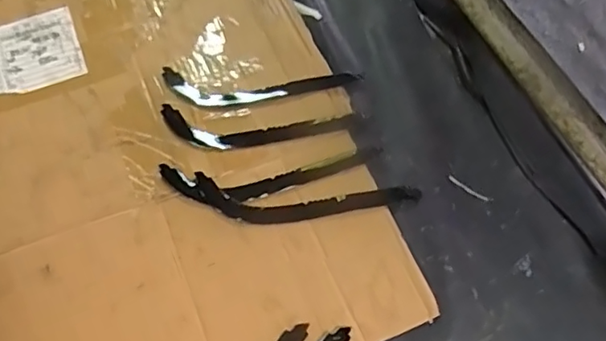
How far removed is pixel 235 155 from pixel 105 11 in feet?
0.86

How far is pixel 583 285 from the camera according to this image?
51.6 cm

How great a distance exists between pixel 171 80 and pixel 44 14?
0.19 metres

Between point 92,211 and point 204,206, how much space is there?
0.11 meters

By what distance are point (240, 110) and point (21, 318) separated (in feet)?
0.93

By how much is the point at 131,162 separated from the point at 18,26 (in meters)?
0.24

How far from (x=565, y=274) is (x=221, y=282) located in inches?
12.23

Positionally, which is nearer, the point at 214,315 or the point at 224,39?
the point at 214,315

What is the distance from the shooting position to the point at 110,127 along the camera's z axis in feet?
1.97

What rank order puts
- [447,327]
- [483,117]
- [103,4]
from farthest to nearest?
[103,4], [483,117], [447,327]

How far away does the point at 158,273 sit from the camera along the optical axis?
0.52m

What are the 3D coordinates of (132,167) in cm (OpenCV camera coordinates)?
(-17.1, -0.3, 57.7)

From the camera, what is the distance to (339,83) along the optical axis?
0.62m

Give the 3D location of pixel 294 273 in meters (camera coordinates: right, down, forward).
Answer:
(-0.008, 0.093, 0.519)

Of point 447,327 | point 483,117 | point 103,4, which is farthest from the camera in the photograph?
point 103,4

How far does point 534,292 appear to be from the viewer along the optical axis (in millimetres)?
512

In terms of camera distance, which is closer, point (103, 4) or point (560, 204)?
point (560, 204)

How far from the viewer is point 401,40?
65.6cm

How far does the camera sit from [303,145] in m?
0.59

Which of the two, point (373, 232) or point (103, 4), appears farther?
point (103, 4)

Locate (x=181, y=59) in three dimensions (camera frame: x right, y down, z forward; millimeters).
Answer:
(-135, -122, 637)

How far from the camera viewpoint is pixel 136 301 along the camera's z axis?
1.682 feet

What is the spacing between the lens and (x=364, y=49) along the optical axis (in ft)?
2.15
